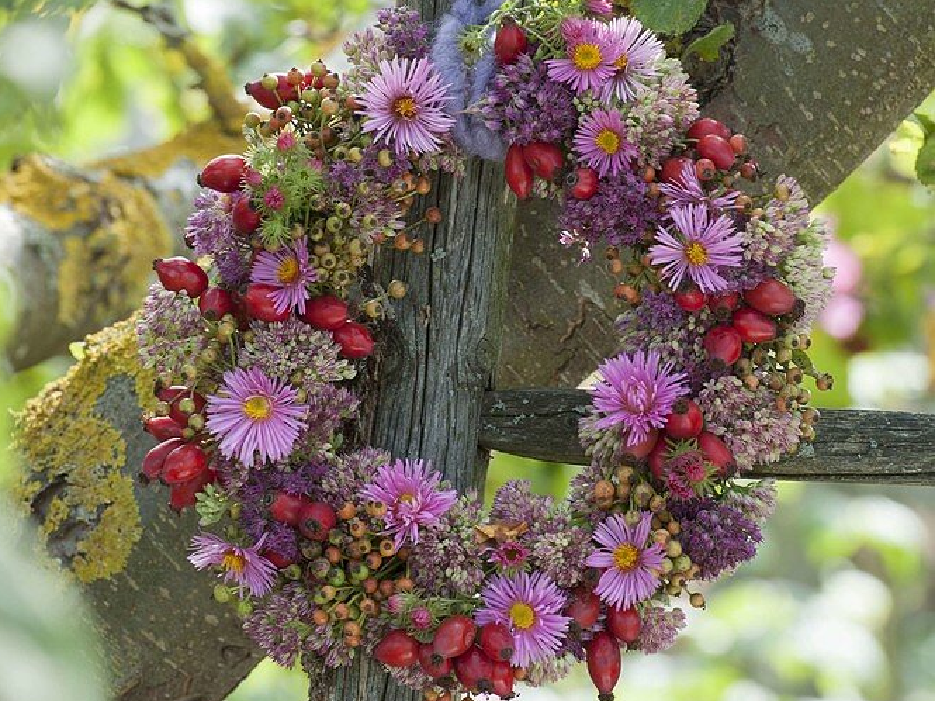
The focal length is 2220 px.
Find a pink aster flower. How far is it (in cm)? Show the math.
Location: (407, 106)
Opposite edges: (384, 59), (428, 154)
Span in pixels = sqrt((428 - 384)^2 + (154 - 59)^2) = 105 px
Real span ≈ 3.8 cm
Distance = focal length * real span / span in pixels = 2220 * 3.8 / 105 = 80.3 cm
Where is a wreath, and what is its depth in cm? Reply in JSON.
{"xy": [371, 187], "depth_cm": 81.0}
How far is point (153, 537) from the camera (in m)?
0.895
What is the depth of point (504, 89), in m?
0.807
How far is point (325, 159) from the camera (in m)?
0.820
